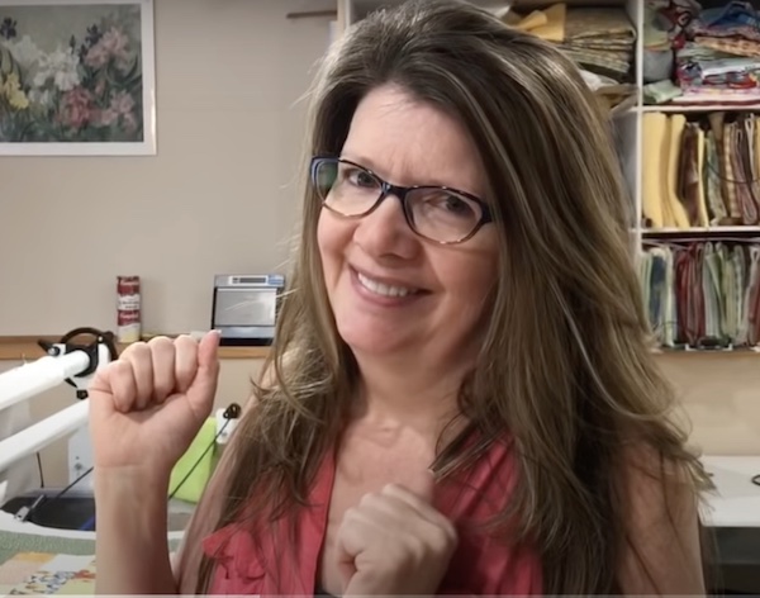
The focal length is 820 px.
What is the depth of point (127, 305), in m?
1.709
